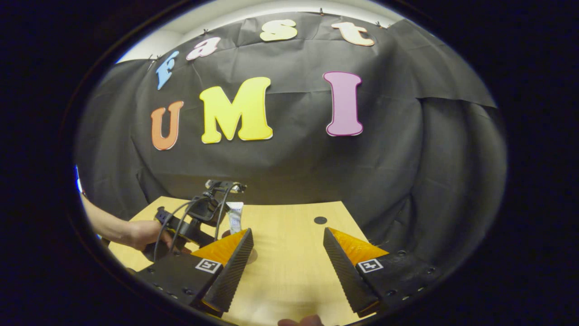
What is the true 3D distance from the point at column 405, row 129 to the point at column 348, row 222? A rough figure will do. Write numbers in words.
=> fifty-four centimetres
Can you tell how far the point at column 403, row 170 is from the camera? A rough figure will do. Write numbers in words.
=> fifty-five centimetres
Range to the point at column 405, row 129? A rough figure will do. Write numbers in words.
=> forty-nine centimetres
